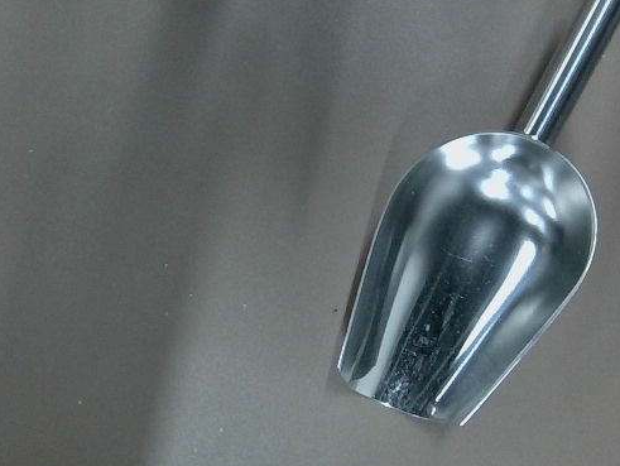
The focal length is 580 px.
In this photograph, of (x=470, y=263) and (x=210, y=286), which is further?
(x=210, y=286)

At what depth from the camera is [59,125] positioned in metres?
0.287

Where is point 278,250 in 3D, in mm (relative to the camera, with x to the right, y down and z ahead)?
(-16, 9, 294)

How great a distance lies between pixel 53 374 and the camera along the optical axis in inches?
11.44

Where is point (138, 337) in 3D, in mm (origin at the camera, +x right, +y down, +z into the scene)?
(-85, 52, 292)

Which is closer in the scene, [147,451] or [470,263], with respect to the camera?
[470,263]

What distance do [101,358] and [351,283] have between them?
12.9 cm

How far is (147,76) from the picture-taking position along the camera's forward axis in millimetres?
288

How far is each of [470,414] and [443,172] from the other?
12.0 cm

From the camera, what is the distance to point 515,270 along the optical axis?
0.886ft

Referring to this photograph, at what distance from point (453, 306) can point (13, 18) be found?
0.816ft

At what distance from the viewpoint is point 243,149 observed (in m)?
0.291

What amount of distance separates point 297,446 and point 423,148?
166 mm

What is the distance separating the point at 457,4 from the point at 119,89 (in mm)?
172

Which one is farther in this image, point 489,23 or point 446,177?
point 489,23

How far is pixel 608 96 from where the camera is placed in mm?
299

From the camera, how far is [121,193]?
289mm

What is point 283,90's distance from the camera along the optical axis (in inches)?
11.46

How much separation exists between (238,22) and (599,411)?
27.6 cm

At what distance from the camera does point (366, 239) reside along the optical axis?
0.299 metres

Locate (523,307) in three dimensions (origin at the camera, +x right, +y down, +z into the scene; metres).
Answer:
(0.101, 0.035, 0.270)
